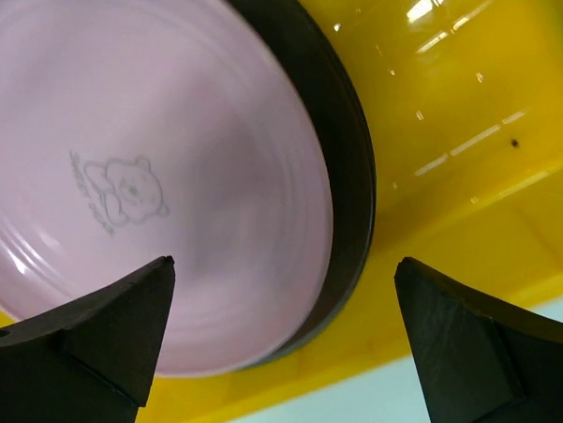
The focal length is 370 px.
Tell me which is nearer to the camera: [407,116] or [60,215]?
[407,116]

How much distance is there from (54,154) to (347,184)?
0.467 ft

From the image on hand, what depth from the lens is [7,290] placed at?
0.203 metres

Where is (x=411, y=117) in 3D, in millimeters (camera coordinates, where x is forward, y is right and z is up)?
(171, 61, 44)

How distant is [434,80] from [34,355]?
17.0 centimetres

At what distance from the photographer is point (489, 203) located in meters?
0.177

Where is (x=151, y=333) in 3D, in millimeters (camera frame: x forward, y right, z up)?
(124, -43, -41)

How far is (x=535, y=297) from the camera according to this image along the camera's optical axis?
0.439 feet

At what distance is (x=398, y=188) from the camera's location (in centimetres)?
18.7

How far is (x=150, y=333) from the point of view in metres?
0.123

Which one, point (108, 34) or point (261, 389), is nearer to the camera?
point (108, 34)

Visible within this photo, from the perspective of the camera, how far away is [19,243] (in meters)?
0.206

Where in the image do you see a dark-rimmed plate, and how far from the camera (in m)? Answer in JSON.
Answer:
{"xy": [353, 178], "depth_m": 0.144}

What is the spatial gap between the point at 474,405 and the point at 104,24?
179 millimetres

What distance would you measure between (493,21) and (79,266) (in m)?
0.236

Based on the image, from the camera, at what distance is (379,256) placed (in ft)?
0.663

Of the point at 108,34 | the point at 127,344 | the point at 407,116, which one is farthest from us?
the point at 407,116

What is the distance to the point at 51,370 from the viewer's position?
7.2 cm
